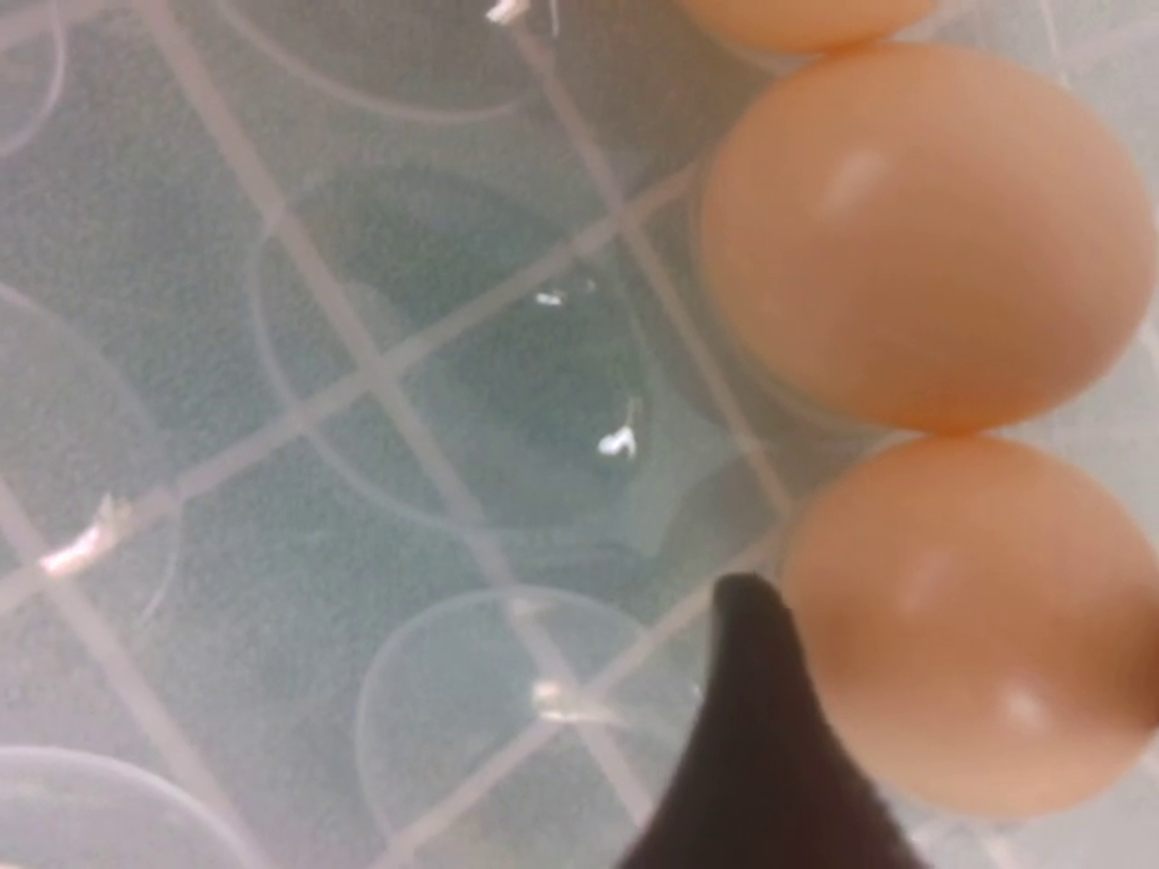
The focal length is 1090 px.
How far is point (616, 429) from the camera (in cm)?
14.2
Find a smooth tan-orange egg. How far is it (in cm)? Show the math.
Pixel: (928, 230)
Endpoints: (929, 46), (929, 429)
Span in pixels = 429 − 46 = 383 px
Real span ≈ 4.5 cm
Depth = focal length × real span ÷ span in pixels = 1090 × 4.5 ÷ 383 = 12.8 cm
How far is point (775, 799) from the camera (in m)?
0.071
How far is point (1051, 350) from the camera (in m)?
0.128
